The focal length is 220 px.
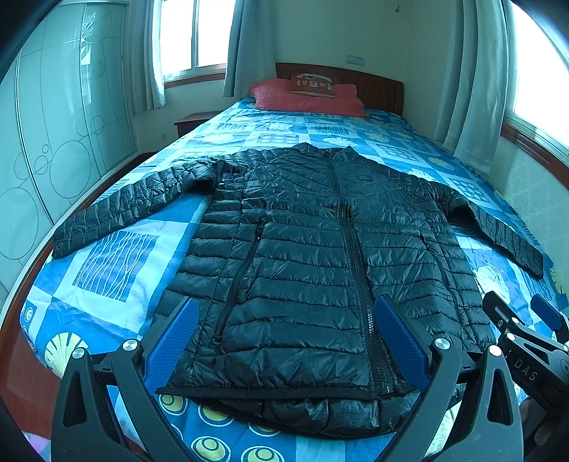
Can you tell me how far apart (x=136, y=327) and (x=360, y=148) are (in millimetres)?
835

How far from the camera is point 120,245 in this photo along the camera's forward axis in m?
0.317

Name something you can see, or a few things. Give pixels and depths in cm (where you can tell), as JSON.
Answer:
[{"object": "red pillow", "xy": [305, 99], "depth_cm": 130.1}, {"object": "black quilted puffer jacket", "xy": [313, 256], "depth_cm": 30.7}, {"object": "glass wardrobe", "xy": [53, 141]}, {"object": "nightstand", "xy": [192, 120], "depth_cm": 150.5}, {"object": "blue patterned cover", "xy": [113, 263], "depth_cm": 28.6}]

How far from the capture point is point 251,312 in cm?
22.1

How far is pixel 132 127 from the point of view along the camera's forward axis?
1.737m

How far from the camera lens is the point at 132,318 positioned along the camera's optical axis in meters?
0.221

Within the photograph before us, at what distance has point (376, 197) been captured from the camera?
0.454 m

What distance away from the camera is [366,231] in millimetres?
360

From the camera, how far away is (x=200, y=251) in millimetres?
304

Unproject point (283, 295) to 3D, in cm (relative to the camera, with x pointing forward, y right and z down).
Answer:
(24.8, -0.3, 6.8)

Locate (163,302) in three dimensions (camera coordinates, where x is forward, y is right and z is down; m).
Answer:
(0.227, -0.150, 0.079)

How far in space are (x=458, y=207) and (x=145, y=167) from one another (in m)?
0.890

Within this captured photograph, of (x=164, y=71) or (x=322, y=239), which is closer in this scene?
(x=322, y=239)

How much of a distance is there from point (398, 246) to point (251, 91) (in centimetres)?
174.4

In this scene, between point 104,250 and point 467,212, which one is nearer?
point 104,250

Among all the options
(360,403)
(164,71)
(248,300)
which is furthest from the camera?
(164,71)

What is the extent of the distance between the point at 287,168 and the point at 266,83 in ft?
4.468

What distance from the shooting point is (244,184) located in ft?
1.444
